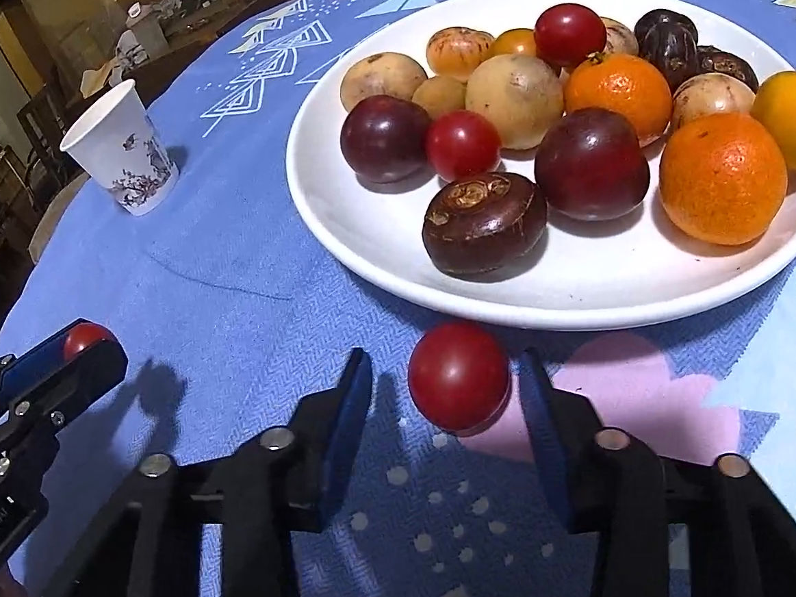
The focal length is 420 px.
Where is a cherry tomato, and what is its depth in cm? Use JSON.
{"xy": [458, 375], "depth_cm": 11.0}
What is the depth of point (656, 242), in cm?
13.9
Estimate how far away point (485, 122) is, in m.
0.15
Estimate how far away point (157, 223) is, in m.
0.23
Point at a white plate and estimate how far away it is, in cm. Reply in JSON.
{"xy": [582, 313], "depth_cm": 9.9}
